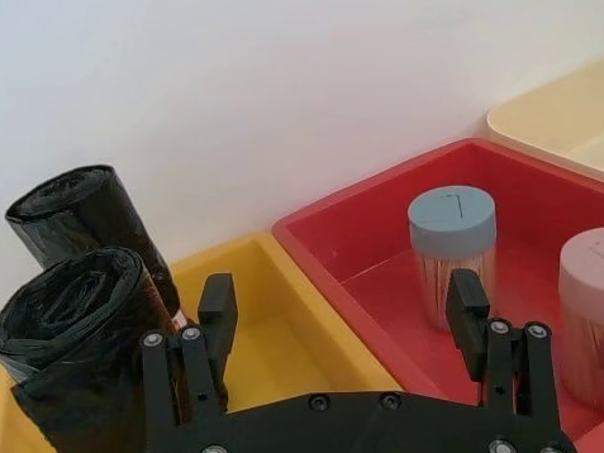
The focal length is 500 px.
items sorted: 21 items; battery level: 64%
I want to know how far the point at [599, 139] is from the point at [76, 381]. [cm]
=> 51.8 centimetres.
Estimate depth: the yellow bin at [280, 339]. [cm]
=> 35.3 centimetres.
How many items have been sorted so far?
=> 21 items
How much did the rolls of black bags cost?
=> I can't tell the price of the black rolls from a photo.
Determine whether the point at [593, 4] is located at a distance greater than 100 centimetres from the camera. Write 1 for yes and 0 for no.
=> 0
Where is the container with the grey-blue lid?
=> It is in the red bin, next to the container with the pink lid.
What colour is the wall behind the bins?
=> White
